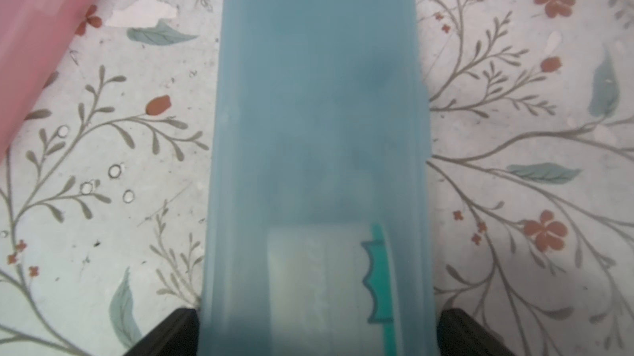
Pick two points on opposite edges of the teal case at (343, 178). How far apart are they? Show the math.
True span ≈ 8.8 cm
Opposite edges: (211, 178), (424, 178)
Apparent span = 424 - 211 = 213 px
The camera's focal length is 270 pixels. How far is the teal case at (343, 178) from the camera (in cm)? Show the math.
Depth = focal length × true span / apparent span = 270 × 8.8 / 213 = 11.2 cm
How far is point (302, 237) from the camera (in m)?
0.107
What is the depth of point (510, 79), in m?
0.117
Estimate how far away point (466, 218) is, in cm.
10.7
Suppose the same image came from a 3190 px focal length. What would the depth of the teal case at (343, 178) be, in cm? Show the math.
Depth = focal length × true span / apparent span = 3190 × 8.8 / 213 = 131.8 cm
